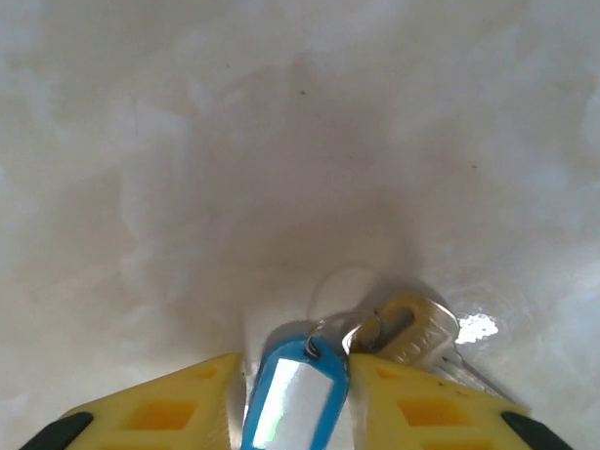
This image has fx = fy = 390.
Estimate the distance between the camera and the blue tag at x=295, y=399. Use m. Tell me briefly. It's 0.088 m away.
Camera-to-silvery key at x=421, y=331 range in m? Tell me briefly. It's roughly 0.089 m from the lens.
What's the camera depth reading for the spot at pixel x=216, y=280 in m? Tell me briefly. The spot at pixel x=216, y=280 sits about 0.090 m away.
Say whether the spot at pixel x=200, y=351 is located less than 0.2 m from the camera that shot this. Return a boolean. true
